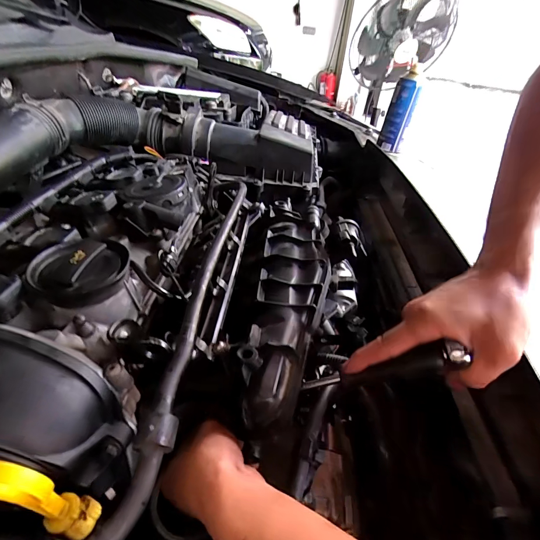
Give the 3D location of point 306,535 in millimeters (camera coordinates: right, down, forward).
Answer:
(20, 148, 185)

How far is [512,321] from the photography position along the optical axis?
0.791 ft

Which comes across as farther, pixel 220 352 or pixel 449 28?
pixel 449 28

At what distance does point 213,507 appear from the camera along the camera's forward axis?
210 mm

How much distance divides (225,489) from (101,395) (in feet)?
0.371

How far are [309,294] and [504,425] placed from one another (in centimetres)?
21.7

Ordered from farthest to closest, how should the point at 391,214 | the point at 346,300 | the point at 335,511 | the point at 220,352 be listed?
the point at 391,214
the point at 346,300
the point at 335,511
the point at 220,352

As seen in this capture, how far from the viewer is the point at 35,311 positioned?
12.37 inches

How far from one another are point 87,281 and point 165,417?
14.6cm

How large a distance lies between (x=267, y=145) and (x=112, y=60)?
45.1cm

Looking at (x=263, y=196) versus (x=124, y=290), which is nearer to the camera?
(x=124, y=290)

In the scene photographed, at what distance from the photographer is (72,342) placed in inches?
10.88

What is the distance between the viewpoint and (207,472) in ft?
0.760

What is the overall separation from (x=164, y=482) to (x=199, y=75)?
0.862m

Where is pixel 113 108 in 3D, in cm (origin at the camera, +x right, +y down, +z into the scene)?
(-27.2, -28.1, 56.5)

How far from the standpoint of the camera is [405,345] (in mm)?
264

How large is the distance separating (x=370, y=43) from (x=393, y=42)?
0.393 feet

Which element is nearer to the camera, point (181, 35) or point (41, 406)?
point (41, 406)

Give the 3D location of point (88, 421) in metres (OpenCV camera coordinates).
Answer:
(-0.129, 0.108, 0.235)

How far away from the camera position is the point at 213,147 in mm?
623

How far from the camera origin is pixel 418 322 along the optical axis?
0.259m

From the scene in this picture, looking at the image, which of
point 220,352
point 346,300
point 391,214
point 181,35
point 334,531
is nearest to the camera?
point 334,531

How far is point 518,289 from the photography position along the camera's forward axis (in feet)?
0.831
